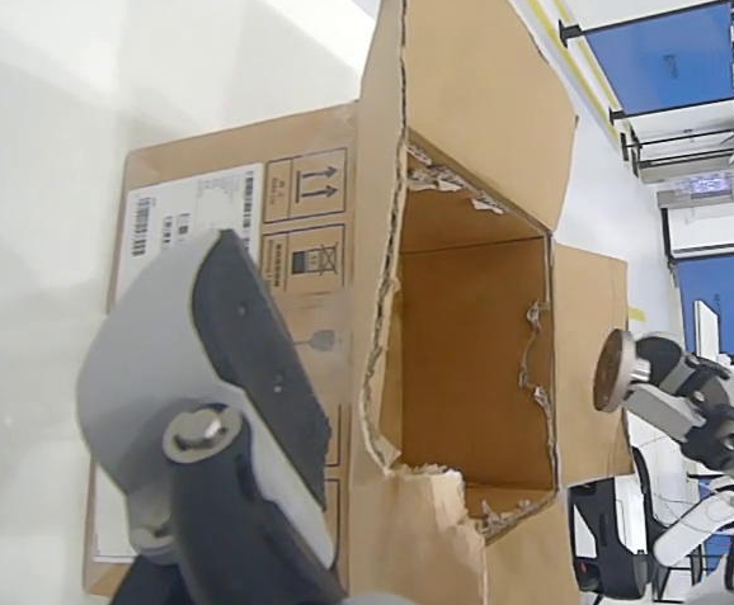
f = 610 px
Is the box at pixel (461, 343) less than 140 cm away from where the picture was taken?
A. Yes
B. No
A
Depth estimate for pixel (291, 152), please.
A. 9 cm
B. 31 cm
C. 58 cm
D. 17 cm
B
Work out how far pixel (83, 146) is from the camera's viewpoint.
A. 75 cm
B. 37 cm
C. 19 cm
D. 9 cm
B
